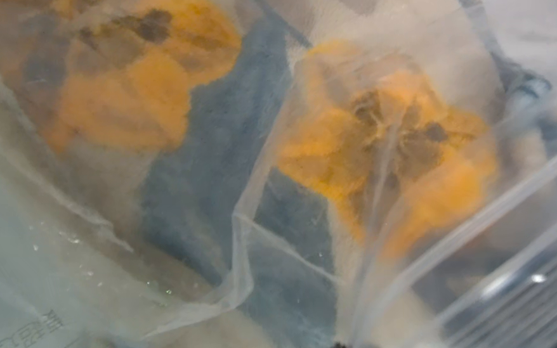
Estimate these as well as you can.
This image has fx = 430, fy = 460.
<question>what is distance between the spot at 173,16 and the spot at 2,313
Report lengths in mm. Format: JSON</question>
<answer>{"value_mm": 127}</answer>
<question>What's the camera's distance to the spot at 208,70? Report lengths in mm. Format: JSON</question>
<answer>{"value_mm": 204}</answer>
<question>What's the camera's distance to the spot at 306,29? Report lengths in mm. Format: JSON</question>
<answer>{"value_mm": 221}</answer>
<question>camera to the spot at 120,78 distance pls
Report lengths in mm. Format: JSON</question>
<answer>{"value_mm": 192}</answer>
<question>Depth reading at the spot at 210,18? Report lengths in mm. Format: JSON</question>
<answer>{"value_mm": 205}</answer>
<question>The spot at 173,16 is less than 90mm from camera, true? Format: JSON</question>
<answer>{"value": false}</answer>
